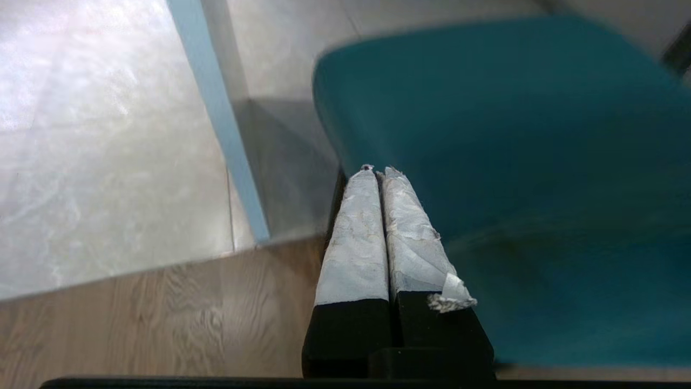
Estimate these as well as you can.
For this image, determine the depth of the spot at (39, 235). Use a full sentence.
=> The depth of the spot at (39, 235) is 36.7 in.
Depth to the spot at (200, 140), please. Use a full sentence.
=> Along the camera's viewing axis, the spot at (200, 140) is 45.5 in out.
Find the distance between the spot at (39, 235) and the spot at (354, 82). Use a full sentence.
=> The vector from the spot at (39, 235) to the spot at (354, 82) has a length of 40.1 in.
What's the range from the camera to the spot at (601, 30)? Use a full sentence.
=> The spot at (601, 30) is at a depth of 19.0 in.
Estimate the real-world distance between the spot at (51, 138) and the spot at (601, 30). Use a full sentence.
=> Going straight from the spot at (51, 138) to the spot at (601, 30) covers 57.8 in.
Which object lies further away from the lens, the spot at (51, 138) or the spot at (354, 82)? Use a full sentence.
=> Between the spot at (51, 138) and the spot at (354, 82), the greater distance from the camera belongs to the spot at (51, 138).
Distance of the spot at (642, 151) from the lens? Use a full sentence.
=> The range from the camera to the spot at (642, 151) is 13.2 in.
